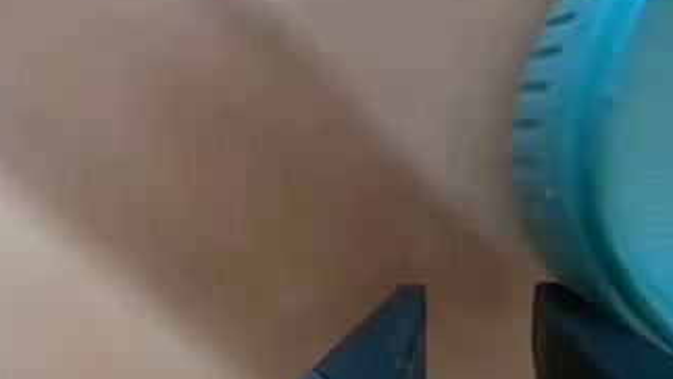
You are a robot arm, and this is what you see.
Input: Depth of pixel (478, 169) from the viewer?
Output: About 10.7 centimeters from the camera.
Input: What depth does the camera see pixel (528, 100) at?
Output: I'd say 9.8 centimeters.
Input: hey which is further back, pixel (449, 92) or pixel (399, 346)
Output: The more distant is pixel (449, 92).
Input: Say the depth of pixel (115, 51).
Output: It's about 9.8 centimeters away.
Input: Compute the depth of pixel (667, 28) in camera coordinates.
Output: Looks like 9.1 centimeters.
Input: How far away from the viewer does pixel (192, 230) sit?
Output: Close to 10.3 centimeters.
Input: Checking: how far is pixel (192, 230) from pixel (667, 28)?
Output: Looks like 7.5 centimeters.
